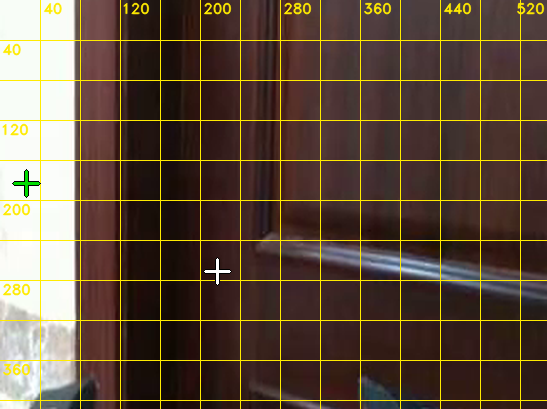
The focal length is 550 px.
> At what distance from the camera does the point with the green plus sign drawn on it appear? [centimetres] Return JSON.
{"value_cm": 72.8}
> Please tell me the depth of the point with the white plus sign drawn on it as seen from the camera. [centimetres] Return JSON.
{"value_cm": 67.2}
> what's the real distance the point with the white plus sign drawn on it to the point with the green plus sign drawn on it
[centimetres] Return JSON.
{"value_cm": 29.1}
